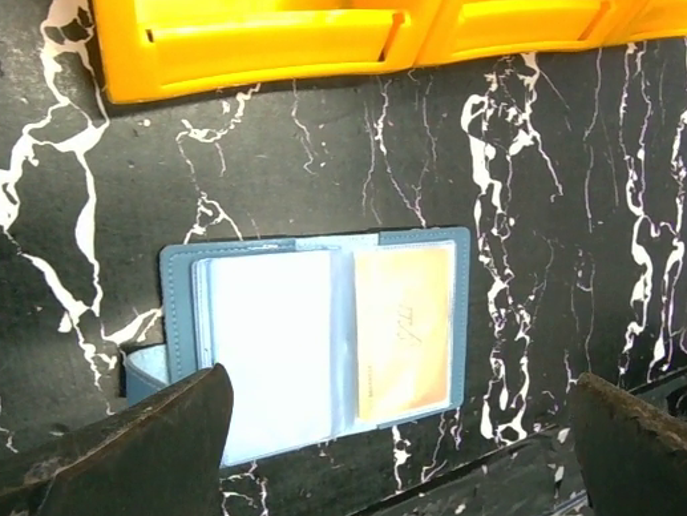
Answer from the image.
[request] Would you say the wallet is left or right of the gripper?
[reply] Left
[request] How much reach is still needed along the approach axis to get level with the orange credit card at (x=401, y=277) in cm?
[reply] Around 11.7 centimetres
[request] How far ahead of your fingertips is the wallet, counting only the way the gripper faces in cm?
[reply] Around 9.0 centimetres
[request] Tell me if the tool tip is pointed at the orange credit card with no more than 4 centimetres of miss. (yes/no)
[reply] No
